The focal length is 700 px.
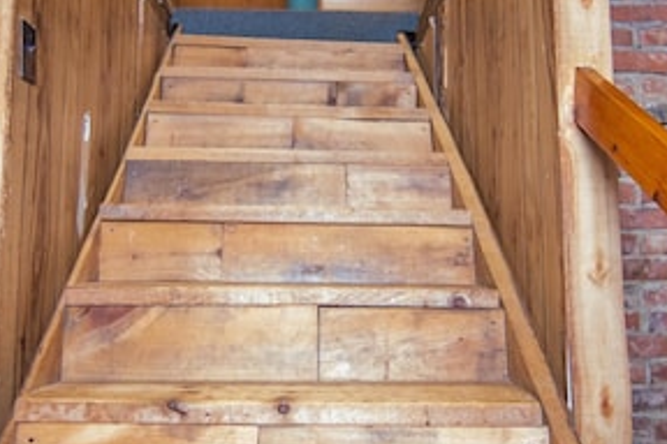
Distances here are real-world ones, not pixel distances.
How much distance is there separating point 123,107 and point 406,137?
92cm

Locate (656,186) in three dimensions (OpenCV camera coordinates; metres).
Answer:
(0.49, -0.06, 1.07)

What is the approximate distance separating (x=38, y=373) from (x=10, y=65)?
23.4 inches

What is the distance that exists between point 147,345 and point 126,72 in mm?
1074

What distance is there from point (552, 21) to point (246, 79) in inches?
57.1

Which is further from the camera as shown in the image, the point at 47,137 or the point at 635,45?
the point at 635,45

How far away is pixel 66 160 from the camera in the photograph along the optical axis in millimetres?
1630

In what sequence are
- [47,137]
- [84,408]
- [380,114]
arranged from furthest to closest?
[380,114], [47,137], [84,408]

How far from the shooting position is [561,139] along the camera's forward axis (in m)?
1.32

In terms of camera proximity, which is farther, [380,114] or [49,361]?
[380,114]

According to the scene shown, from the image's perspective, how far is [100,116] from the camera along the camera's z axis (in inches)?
75.9

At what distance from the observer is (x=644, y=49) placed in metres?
1.90

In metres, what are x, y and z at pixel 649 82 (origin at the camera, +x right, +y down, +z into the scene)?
(0.84, -0.38, 1.89)

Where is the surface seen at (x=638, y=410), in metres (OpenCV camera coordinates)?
(0.75, 0.46, 1.76)

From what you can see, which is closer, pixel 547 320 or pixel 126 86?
pixel 547 320

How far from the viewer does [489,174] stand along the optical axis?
74.2 inches

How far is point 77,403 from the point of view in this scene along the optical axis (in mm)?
1262

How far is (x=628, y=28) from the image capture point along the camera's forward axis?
1.91 m

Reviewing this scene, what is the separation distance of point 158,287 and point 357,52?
177 cm

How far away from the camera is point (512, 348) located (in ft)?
4.87

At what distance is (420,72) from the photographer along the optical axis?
2748 millimetres

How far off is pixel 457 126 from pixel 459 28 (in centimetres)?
31

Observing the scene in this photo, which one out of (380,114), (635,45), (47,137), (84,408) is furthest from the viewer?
(380,114)
